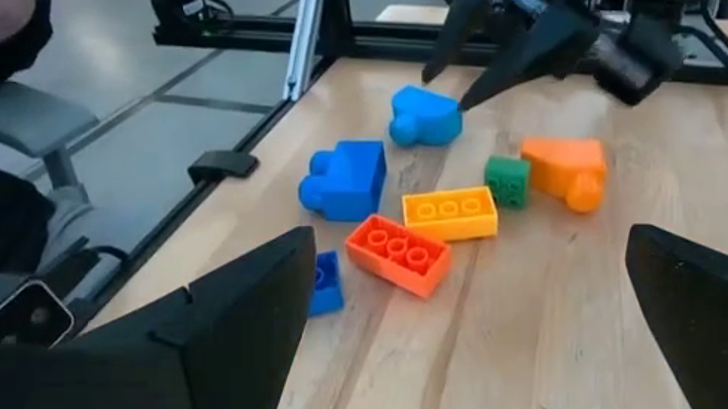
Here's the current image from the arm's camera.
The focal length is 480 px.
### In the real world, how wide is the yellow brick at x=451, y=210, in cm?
3.8 cm

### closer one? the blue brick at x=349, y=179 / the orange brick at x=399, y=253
the orange brick

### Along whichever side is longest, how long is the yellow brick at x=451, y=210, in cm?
6.7 cm

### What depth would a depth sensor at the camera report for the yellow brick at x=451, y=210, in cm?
34.2 cm

